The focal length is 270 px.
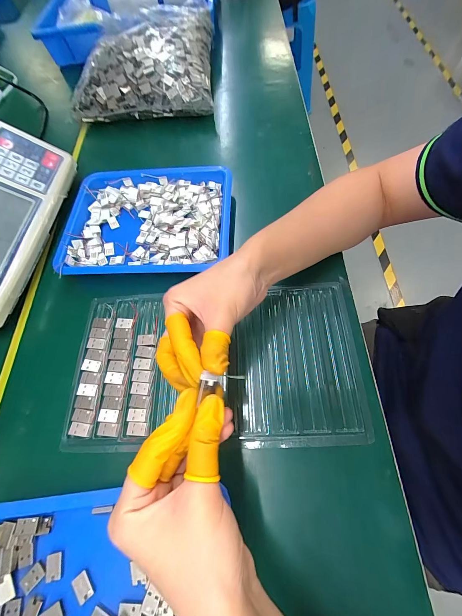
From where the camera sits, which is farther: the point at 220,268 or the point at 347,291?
the point at 347,291

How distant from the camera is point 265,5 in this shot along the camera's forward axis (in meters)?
0.61

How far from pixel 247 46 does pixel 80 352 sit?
2.269 feet

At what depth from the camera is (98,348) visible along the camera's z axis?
0.989ft

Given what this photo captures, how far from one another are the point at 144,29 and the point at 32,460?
61.0 centimetres

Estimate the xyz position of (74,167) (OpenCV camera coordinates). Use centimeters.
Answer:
(-23.2, -20.8, 40.6)

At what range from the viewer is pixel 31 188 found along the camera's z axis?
363mm

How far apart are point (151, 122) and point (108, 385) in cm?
44.0

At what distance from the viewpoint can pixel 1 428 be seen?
0.28 meters

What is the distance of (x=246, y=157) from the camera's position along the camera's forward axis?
40.8 cm

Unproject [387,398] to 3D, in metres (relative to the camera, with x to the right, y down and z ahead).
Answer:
(0.224, 0.128, 0.382)

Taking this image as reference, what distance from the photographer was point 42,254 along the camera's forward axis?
1.171ft

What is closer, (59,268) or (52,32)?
(59,268)

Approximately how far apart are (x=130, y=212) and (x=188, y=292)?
9.14 inches

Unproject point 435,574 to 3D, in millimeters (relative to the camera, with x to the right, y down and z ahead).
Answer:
(252, 326, 330)

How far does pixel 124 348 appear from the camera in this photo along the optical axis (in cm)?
29.8

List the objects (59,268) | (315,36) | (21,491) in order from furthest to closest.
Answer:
(315,36) > (59,268) > (21,491)

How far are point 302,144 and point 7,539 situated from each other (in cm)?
56.6

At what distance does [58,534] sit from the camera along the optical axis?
23.7cm

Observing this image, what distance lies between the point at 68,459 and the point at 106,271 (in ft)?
0.64

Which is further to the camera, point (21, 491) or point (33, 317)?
point (33, 317)

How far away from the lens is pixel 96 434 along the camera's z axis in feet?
0.86

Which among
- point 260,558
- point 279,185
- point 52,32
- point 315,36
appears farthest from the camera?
point 315,36
